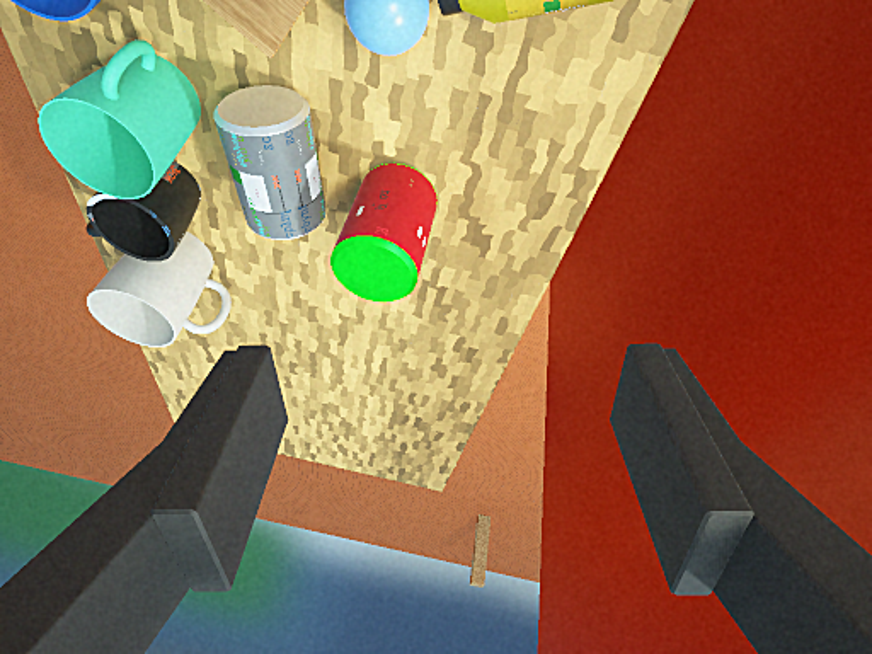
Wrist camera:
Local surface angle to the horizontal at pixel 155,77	85 deg
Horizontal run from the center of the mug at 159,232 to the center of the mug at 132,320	3.9 in
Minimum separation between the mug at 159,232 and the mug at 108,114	0.7 in
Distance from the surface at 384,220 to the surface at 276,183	3.7 in
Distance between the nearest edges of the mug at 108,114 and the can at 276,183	1.4 in
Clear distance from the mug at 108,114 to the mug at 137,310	4.4 in
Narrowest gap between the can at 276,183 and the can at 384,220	1.1 in
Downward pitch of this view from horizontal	39 deg
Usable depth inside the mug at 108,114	3.4 in
